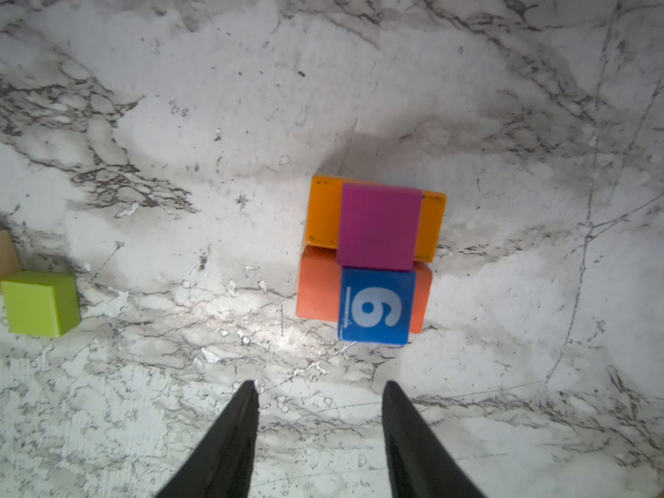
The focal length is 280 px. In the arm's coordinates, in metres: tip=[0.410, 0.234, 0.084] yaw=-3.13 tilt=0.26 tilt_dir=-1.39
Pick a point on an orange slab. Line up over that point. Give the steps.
Orange slab: at (320, 270)
Spot straight below the gripper: (324, 305)
Error right in the picture ≈ -0.001 m
Error up in the picture ≈ 0.030 m
Picture right, in the arm's axes = (cos(yaw), sin(yaw)) = (cos(-3.13), sin(-3.13)) = (-1.000, -0.012)
Picture up, in the arm's axes = (-sin(yaw), cos(yaw)) = (0.012, -1.000)
Move = error right × picture right + error up × picture up = -0.001 × (-1.000, -0.012) + 0.030 × (0.012, -1.000) = (0.001, -0.030) m
Goal = tip + move = (0.410, 0.234) + (0.001, -0.030) = (0.411, 0.204) m
Length of the move = √(0.001² + (-0.030)²) = 0.030 m
Lined up to begin with (within 0.02 m)? 0.030 ≥ 0.02, so no
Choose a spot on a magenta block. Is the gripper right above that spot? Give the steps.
Magenta block: at (381, 210)
Spot straight below the gripper: (324, 305)
Error right in the picture ≈ 0.023 m
Error up in the picture ≈ 0.057 m
Picture right, in the arm's axes = (cos(yaw), sin(yaw)) = (cos(-3.13), sin(-3.13)) = (-1.000, -0.012)
Picture up, in the arm's axes = (-sin(yaw), cos(yaw)) = (0.012, -1.000)
Move = error right × picture right + error up × picture up = 0.023 × (-1.000, -0.012) + 0.057 × (0.012, -1.000) = (-0.022, -0.057) m
Goal = tip + move = (0.410, 0.234) + (-0.022, -0.057) = (0.388, 0.177) m
Length of the move = √((-0.022)² + (-0.057)²) = 0.061 m
Lined up (within 0.02 m)? 0.061 ≥ 0.02, so no
